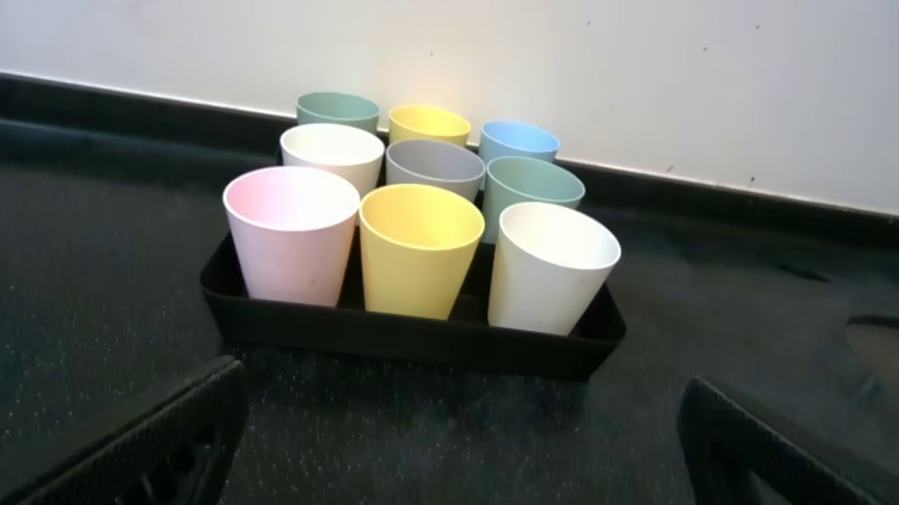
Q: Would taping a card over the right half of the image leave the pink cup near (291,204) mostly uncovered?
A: Yes
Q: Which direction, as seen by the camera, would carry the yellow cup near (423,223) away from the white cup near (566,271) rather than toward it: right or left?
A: Left
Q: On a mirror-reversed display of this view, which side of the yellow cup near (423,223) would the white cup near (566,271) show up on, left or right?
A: Left
